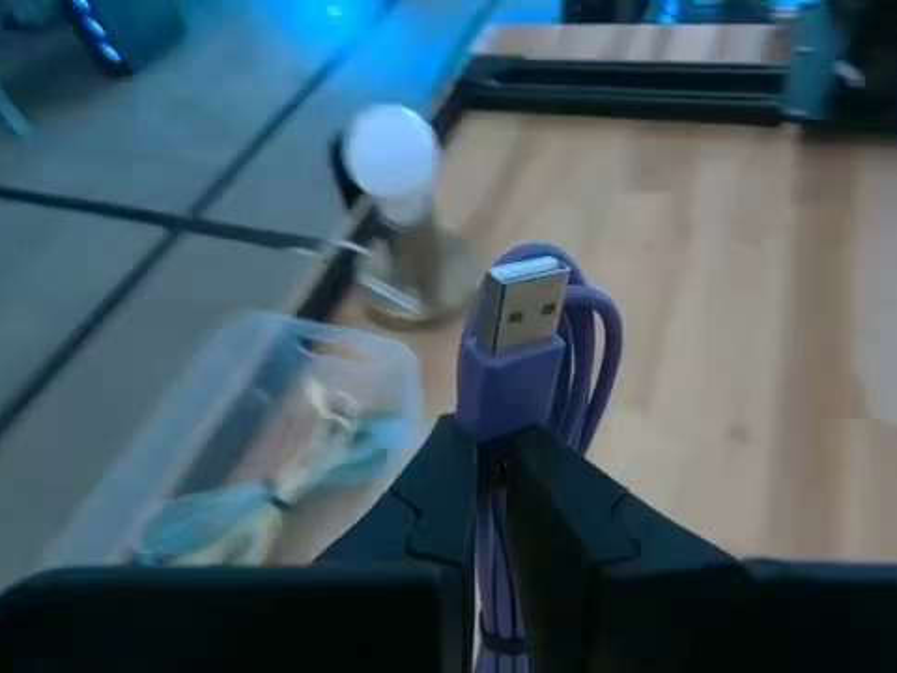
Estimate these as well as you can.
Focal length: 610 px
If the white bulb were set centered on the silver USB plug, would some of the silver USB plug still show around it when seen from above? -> no
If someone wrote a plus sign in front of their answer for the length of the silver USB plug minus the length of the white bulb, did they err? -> yes
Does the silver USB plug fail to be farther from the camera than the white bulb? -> yes
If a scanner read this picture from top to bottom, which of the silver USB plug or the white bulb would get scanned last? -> the silver USB plug
